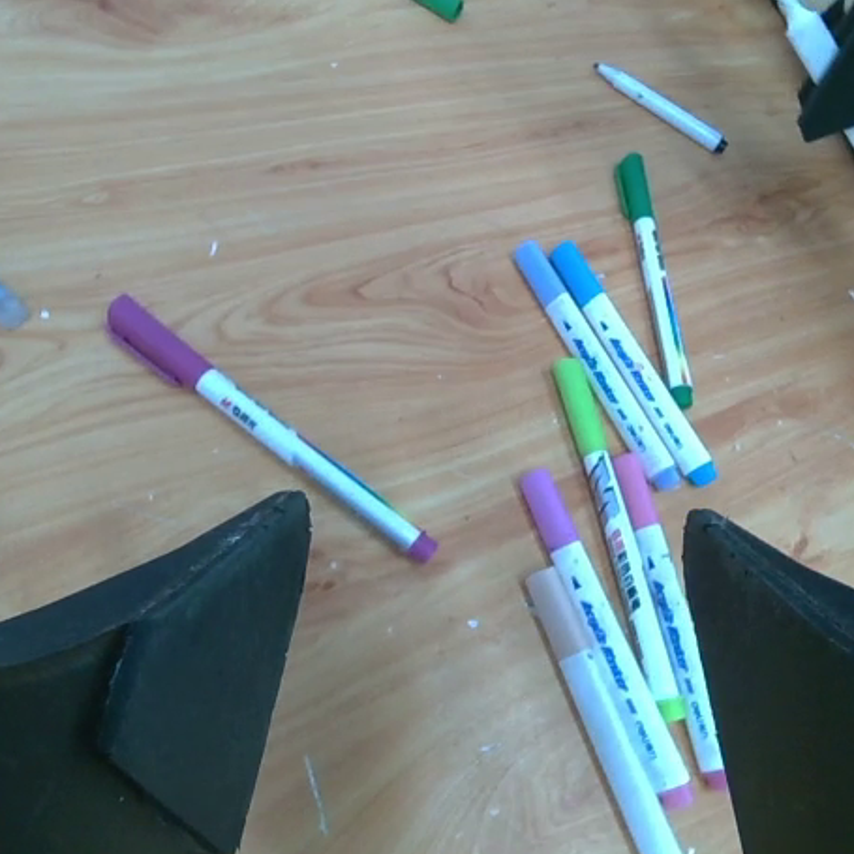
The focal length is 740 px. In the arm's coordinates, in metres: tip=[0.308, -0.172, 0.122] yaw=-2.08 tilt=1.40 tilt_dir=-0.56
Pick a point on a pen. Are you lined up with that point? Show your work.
Pen: at (137, 331)
Going straight down, the gripper lands at: (405, 642)
Gap right in the image ≈ -0.104 m
Gap up in the image ≈ 0.092 m
Image right, in the arm's axes = (cos(yaw), sin(yaw)) = (cos(-2.08), sin(-2.08)) = (-0.487, -0.873)
Image up, in the arm's axes = (-sin(yaw), cos(yaw)) = (0.873, -0.487)
Move = gap right × image right + gap up × image up = -0.104 × (-0.487, -0.873) + 0.092 × (0.873, -0.487) = (0.131, 0.046) m
Goal = tip + move = (0.308, -0.172) + (0.131, 0.046) = (0.439, -0.126) m
Length of the move = √(0.131² + 0.046²) = 0.139 m
Lined up (within 0.02 m)? 0.139 ≥ 0.02, so no
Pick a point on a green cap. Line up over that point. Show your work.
Green cap: at (580, 406)
Going straight down, the gripper lands at: (405, 642)
Gap right in the image ≈ 0.061 m
Gap up in the image ≈ 0.095 m
Image right, in the arm's axes = (cos(yaw), sin(yaw)) = (cos(-2.08), sin(-2.08)) = (-0.487, -0.873)
Image up, in the arm's axes = (-sin(yaw), cos(yaw)) = (0.873, -0.487)
Move = gap right × image right + gap up × image up = 0.061 × (-0.487, -0.873) + 0.095 × (0.873, -0.487) = (0.053, -0.100) m
Goal = tip + move = (0.308, -0.172) + (0.053, -0.100) = (0.361, -0.272) m
Length of the move = √(0.053² + (-0.100)²) = 0.113 m
Lined up already (within 0.02 m)? 0.113 ≥ 0.02, so no
